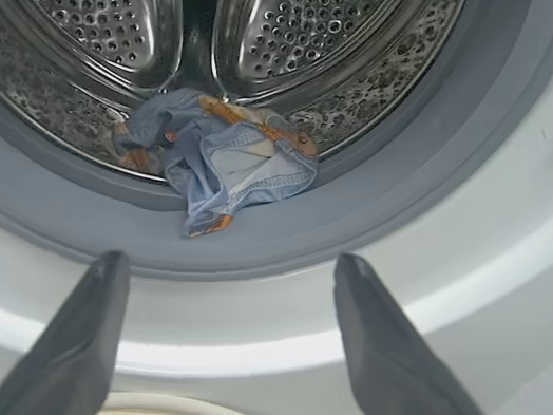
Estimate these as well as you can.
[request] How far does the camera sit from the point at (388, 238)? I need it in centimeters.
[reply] Approx. 31.8 centimeters.
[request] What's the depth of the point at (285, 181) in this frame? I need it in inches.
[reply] Approx. 14.1 inches.
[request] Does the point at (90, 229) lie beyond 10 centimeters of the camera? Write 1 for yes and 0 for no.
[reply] 1
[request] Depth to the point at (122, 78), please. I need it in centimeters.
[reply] Approx. 62.7 centimeters.
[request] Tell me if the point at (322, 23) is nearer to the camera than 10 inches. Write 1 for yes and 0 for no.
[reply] 0
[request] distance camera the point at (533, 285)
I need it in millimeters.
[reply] Approx. 321 millimeters.
